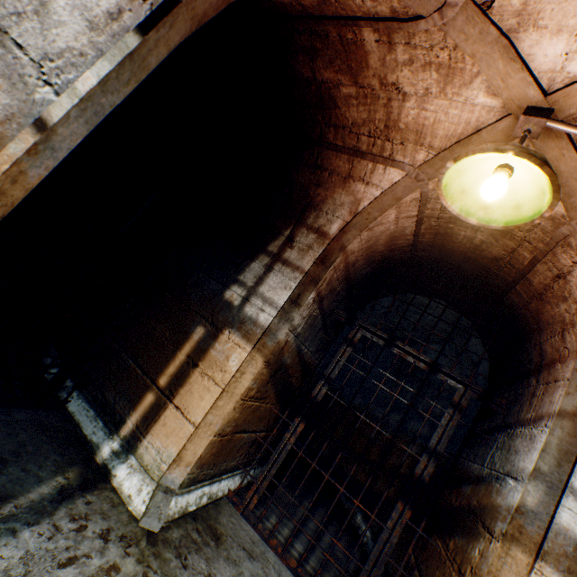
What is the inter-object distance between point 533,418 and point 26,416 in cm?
351

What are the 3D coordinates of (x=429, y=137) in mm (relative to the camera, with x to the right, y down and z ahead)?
(901, -964, 1842)

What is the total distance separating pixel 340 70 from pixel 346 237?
114 cm

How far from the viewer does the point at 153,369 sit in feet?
7.97

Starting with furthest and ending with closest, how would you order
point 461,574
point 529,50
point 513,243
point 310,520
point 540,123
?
point 310,520, point 513,243, point 461,574, point 540,123, point 529,50

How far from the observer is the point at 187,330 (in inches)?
98.2

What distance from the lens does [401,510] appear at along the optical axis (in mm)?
2355

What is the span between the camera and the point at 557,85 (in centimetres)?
130

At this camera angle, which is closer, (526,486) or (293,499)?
(526,486)

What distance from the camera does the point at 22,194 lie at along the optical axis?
77 cm

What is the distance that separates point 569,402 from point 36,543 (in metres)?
2.90

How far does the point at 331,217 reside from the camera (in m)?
2.45

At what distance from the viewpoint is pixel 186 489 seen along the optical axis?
2.19 metres

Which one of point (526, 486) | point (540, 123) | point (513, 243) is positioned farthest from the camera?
point (513, 243)

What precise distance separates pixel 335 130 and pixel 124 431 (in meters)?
2.87

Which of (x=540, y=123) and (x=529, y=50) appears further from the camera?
(x=540, y=123)

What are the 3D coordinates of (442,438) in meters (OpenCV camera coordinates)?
(1.30, 1.27, 2.44)

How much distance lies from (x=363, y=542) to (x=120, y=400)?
12.1 feet

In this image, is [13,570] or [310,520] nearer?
[13,570]

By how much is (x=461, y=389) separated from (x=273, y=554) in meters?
2.17

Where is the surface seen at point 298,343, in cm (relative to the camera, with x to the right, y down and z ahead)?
(10, 53, 274)

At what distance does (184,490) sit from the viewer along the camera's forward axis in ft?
7.09

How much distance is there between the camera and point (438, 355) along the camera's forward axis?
8.94ft
